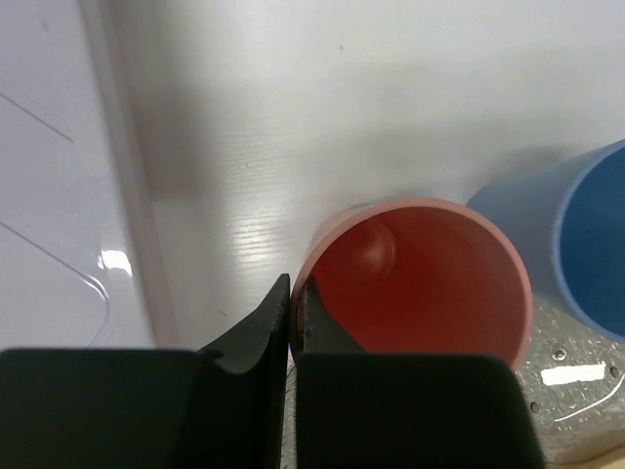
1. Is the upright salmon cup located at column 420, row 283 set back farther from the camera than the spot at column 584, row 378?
No
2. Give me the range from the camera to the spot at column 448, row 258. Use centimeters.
Its depth is about 18.1 centimeters.
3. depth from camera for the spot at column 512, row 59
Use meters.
Depth: 0.269 meters.
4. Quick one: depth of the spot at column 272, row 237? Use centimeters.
Looks like 27.5 centimeters.
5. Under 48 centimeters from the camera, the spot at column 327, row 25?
Yes
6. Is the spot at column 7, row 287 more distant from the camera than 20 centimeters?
Yes
